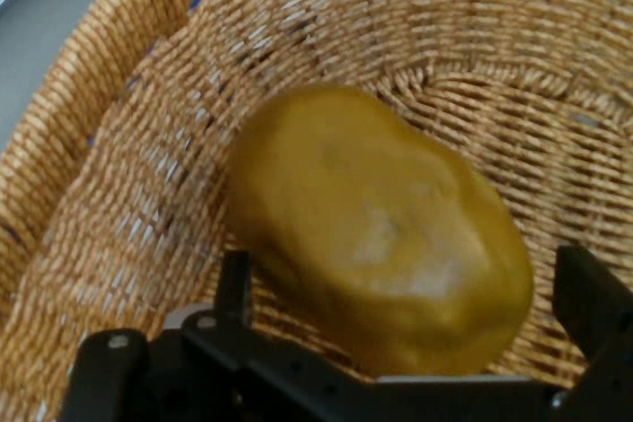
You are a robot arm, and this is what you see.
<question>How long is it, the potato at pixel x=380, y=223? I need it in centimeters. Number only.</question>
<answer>9</answer>
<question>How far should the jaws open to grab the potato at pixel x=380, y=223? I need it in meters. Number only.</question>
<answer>0.06</answer>
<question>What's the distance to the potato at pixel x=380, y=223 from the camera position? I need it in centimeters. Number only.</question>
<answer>17</answer>
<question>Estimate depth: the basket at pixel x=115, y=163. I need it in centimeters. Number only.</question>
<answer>20</answer>
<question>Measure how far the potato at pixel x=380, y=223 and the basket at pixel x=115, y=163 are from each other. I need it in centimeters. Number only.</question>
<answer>8</answer>
